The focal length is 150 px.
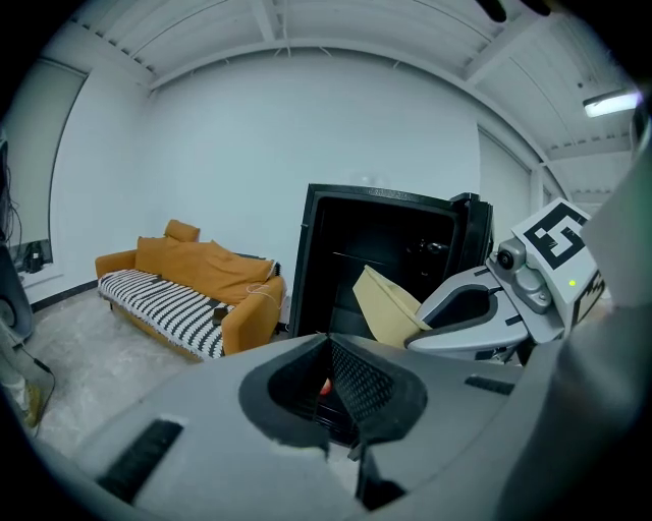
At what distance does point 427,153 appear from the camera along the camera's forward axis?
89.4 centimetres

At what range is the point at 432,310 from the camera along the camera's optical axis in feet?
0.430

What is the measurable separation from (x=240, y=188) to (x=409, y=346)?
4.314ft

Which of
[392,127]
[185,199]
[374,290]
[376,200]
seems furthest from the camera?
[185,199]

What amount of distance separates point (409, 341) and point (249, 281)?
0.987 m

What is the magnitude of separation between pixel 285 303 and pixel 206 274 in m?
0.630

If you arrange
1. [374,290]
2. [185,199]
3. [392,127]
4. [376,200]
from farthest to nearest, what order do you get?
[185,199] → [392,127] → [376,200] → [374,290]

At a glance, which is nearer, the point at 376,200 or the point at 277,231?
the point at 376,200

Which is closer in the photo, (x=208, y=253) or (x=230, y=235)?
(x=208, y=253)

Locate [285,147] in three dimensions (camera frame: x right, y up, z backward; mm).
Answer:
(-284, 815, -950)

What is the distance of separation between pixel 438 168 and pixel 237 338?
162.9 cm

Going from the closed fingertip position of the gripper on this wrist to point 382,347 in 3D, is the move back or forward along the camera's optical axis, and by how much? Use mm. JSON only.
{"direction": "back", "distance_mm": 27}

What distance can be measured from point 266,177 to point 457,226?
3.775 feet

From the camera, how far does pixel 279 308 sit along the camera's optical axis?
1.079m

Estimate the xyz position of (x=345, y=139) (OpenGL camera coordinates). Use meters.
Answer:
(0.145, 0.837, -0.911)

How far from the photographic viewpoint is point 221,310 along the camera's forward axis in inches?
31.07

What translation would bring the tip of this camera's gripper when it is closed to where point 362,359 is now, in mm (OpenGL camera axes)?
(12, 0, 38)

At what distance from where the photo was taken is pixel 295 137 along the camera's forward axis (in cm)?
93.3

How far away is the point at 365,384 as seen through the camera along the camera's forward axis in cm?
6.7

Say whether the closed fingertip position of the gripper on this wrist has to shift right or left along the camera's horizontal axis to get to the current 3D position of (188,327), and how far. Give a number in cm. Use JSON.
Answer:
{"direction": "left", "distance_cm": 70.9}

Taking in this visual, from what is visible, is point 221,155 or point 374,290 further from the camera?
point 221,155

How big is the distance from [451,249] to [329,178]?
0.915 metres

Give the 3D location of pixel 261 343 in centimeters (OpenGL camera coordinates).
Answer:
(-36.2, -48.1, -77.4)

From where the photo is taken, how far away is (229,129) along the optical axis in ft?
3.074

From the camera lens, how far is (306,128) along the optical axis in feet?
3.006

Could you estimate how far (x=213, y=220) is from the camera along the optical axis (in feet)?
3.597

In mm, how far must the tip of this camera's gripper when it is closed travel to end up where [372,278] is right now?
107
